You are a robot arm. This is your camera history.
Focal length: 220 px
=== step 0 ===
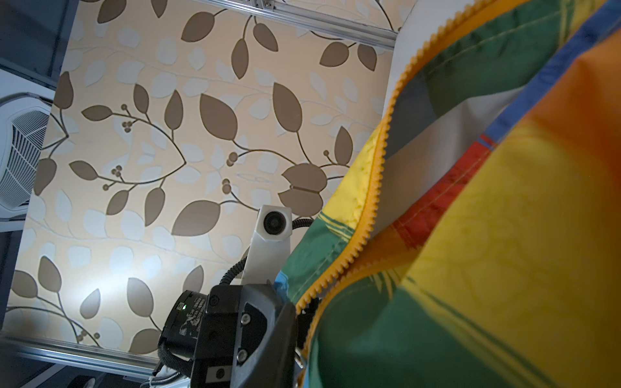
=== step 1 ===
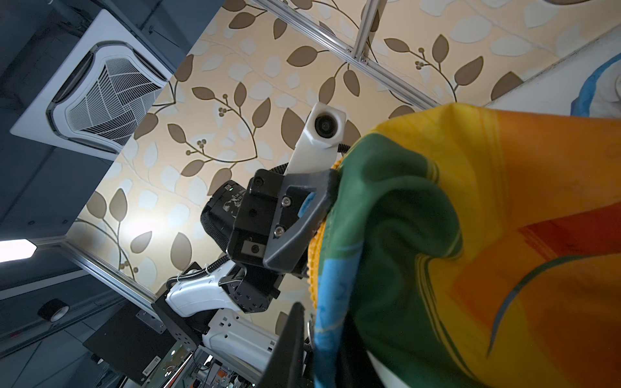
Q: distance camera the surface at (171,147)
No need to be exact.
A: 752 mm
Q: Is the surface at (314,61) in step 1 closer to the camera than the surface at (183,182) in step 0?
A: No
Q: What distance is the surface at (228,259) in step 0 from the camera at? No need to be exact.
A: 646 mm
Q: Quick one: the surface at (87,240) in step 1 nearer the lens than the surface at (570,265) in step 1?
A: No
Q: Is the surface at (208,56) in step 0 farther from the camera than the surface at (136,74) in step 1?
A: No
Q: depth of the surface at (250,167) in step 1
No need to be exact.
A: 758 mm
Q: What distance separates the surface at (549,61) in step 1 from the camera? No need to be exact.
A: 478 mm
